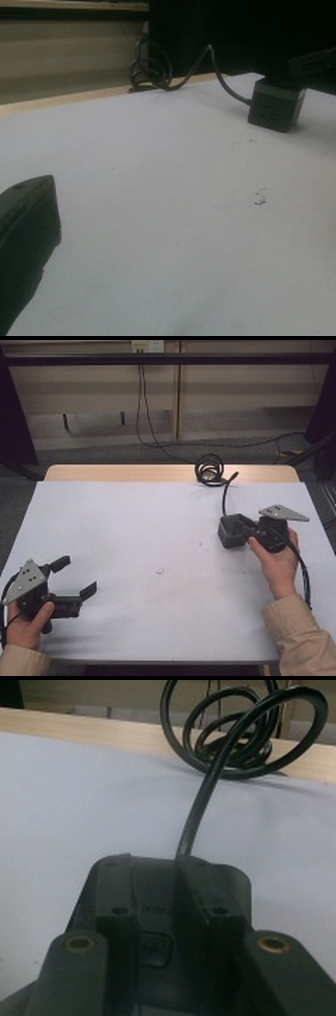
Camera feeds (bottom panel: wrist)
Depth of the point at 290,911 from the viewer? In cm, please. 19.9 cm
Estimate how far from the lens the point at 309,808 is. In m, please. 0.263 m
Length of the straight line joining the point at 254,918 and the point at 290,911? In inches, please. 0.8 in
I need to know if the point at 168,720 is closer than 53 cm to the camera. Yep
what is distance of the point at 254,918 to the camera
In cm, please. 19.5 cm
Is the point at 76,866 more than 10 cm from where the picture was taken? Yep
